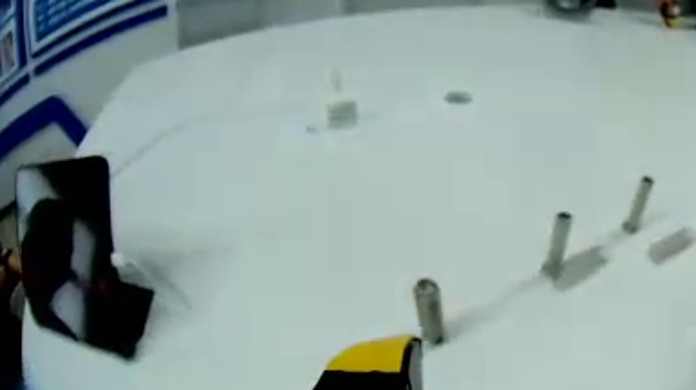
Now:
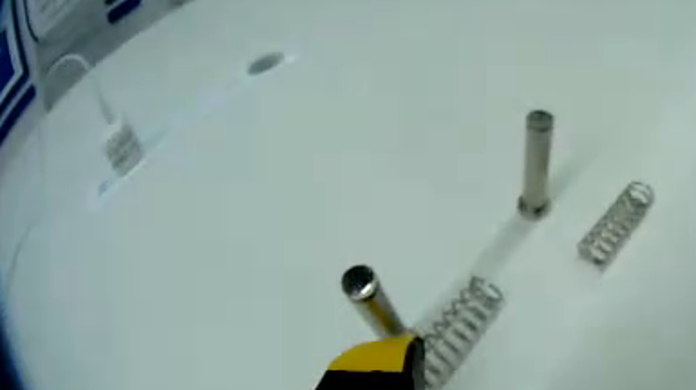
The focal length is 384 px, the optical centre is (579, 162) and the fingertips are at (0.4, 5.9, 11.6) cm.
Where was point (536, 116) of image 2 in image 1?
[643, 180]
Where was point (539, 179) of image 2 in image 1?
[638, 214]
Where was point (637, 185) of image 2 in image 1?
[689, 229]
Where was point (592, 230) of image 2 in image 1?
[654, 244]
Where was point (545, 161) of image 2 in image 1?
[643, 205]
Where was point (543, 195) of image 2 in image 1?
[637, 223]
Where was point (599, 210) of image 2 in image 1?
[661, 236]
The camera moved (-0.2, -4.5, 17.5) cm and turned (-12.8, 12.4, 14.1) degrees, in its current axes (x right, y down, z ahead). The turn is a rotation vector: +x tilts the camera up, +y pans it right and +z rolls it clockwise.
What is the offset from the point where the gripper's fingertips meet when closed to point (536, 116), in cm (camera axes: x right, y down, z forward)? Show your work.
Match in image 1: (643, 180)
Lens distortion: small
Without the rotation = (643, 180) rotated by (12.8, -12.4, -14.1) degrees = (552, 88)
Disparity in y = 88 − 116 = -28 px
Pixels from centre = 88 − 162 = -74 px
Depth = (focal length × move down − pixels from centre × move ahead) ÷ disparity = (384 × (-4.5) − (-74) × 17.5) ÷ (-28) = (-1728 − (-1295)) ÷ (-28) = -433 ÷ (-28) = 15.5 cm
Right of the camera = (x − centre x) × depth ÷ focal length = (536 − 579) × 15.5 ÷ 384 = -1.7 cm
Down from the camera = (y − centre y) × depth ÷ focal length = (116 − 162) × 15.5 ÷ 384 = -1.9 cm
From the fingertips = (right, down, depth) − fingertips = (-1.7, -1.9, 15.5) − (0.4, 5.9, 11.6) = (-2.1, -7.8, 3.9) cm
Between the fingers? no
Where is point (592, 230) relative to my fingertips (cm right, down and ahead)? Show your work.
Match in image 1: (654, 244)
Lens distortion: small
Without the rotation = (654, 244) rotated by (12.8, -12.4, -14.1) degrees = (576, 147)
Disparity in y = 147 − 230 = -83 px
Pixels from centre = 147 − 162 = -15 px
Depth = (focal length × move down − pixels from centre × move ahead) ÷ disparity = (384 × (-4.5) − (-15) × 17.5) ÷ (-83) = (-1728 − (-262.5)) ÷ (-83) = -1465.5 ÷ (-83) = 17.7 cm
Right of the camera = (x − centre x) × depth ÷ focal length = (592 − 579) × 17.7 ÷ 384 = 0.6 cm
Down from the camera = (y − centre y) × depth ÷ focal length = (230 − 162) × 17.7 ÷ 384 = 3.1 cm
From the fingertips = (right, down, depth) − fingertips = (0.6, 3.1, 17.7) − (0.4, 5.9, 11.6) = (0.2, -2.8, 6.1) cm
Between the fingers? no
